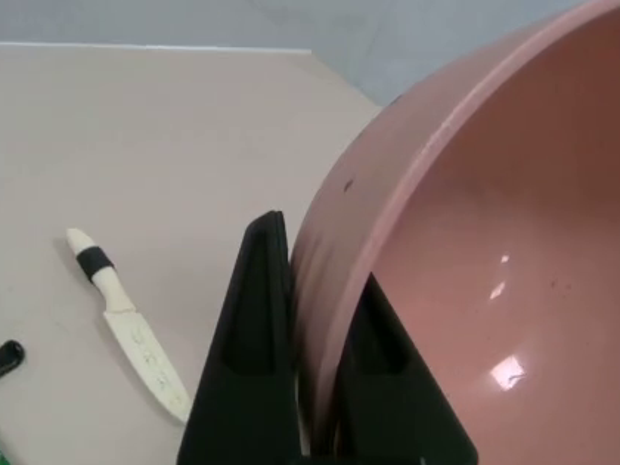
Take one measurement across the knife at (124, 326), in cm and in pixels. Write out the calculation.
True size ≈ 2.8 cm
Opposite edges: (112, 334), (142, 316)
Size in pixels = √((142 − 112)² + (334 − 316)²) = 35 px
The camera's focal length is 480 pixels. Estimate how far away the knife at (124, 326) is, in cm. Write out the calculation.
Distance from the camera = focal length × true size / size in pixels = 480 × 2.8 / 35 = 38.4 cm
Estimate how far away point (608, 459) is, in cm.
14.1
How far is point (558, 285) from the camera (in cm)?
15.5
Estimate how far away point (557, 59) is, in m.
0.112
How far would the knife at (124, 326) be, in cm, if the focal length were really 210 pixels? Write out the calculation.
Distance from the camera = focal length × true size / size in pixels = 210 × 2.8 / 35 = 16.8 cm
